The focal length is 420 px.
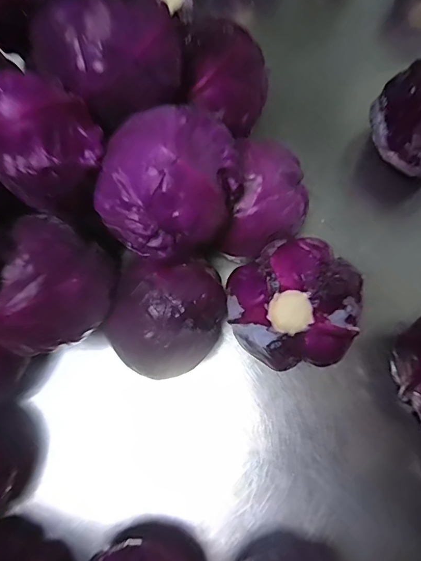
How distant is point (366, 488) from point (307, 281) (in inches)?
8.27

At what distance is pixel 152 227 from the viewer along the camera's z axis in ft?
0.84

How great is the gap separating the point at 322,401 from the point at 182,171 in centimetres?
24.5

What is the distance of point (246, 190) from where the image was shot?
0.32m

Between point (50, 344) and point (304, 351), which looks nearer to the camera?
point (50, 344)

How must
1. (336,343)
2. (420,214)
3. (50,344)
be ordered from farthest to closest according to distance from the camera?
1. (420,214)
2. (336,343)
3. (50,344)

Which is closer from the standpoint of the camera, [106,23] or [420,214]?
[106,23]

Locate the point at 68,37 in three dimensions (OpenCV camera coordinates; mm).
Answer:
(-90, -154, 256)

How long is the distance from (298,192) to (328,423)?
0.661 feet

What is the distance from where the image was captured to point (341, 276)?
30.7cm

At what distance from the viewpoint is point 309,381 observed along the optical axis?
38.0cm

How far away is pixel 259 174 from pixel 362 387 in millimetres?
217

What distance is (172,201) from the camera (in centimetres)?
24.6

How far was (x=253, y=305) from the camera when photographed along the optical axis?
12.06 inches

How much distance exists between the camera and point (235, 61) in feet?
1.12

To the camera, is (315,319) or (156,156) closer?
(156,156)

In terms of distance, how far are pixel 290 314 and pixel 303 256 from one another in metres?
0.05

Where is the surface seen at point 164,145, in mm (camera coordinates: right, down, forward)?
(-27, -80, 242)

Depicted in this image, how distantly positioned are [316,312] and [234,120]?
0.581ft

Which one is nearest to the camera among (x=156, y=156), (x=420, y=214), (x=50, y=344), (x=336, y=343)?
(x=156, y=156)

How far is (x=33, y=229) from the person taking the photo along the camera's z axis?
10.38 inches

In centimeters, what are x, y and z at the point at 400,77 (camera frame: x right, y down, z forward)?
(17.0, -18.2, 37.6)

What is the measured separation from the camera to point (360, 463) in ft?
1.22
